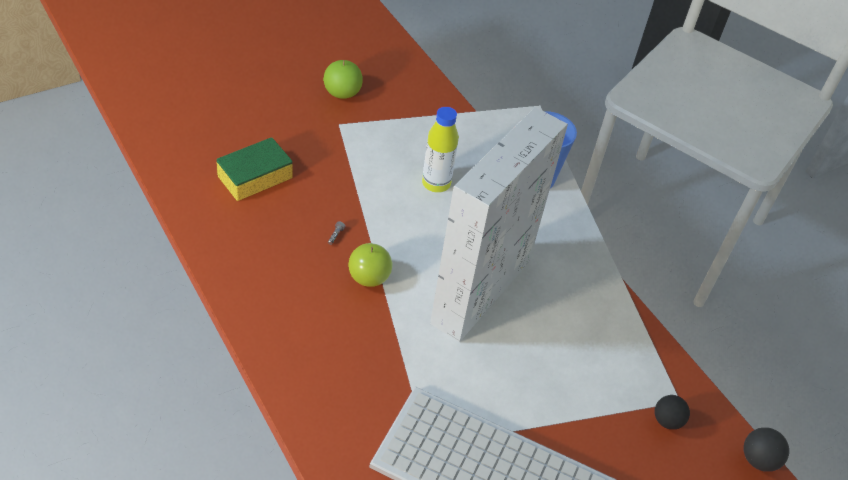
[INFO] depth at the box at (495, 222): 4.0 feet.
[INFO] distance camera to the sponge at (254, 168): 4.9 feet.
[INFO] estimated depth of the bottle at (441, 151): 4.9 feet.
